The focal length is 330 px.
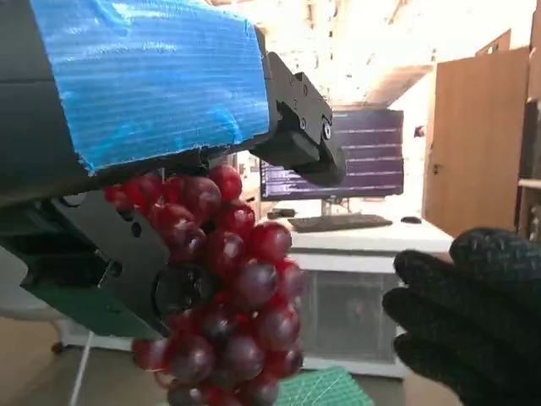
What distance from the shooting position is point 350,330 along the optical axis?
5.514ft

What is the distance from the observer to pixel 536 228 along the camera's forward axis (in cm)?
292.9

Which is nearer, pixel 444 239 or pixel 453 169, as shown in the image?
pixel 444 239

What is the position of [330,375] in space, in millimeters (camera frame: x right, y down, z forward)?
(88, 246, 474)

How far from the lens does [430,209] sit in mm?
4153

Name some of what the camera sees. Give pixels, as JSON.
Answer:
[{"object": "grapes", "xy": [229, 288]}]

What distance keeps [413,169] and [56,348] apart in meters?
4.14

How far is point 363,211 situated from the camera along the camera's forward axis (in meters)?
1.66

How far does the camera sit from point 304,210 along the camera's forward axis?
166.4cm

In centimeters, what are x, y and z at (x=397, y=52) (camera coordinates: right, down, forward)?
(171.8, -203.6, 440.1)

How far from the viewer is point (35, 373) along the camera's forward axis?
1652 millimetres

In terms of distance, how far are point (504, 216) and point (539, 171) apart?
55.8 centimetres

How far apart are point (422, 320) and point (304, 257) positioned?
3.898 ft

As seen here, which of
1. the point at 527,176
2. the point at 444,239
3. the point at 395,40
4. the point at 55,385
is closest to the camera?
the point at 444,239

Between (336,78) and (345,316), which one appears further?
(336,78)

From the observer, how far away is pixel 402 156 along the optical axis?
4.724ft

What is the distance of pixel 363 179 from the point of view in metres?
1.48

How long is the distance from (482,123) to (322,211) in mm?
3025
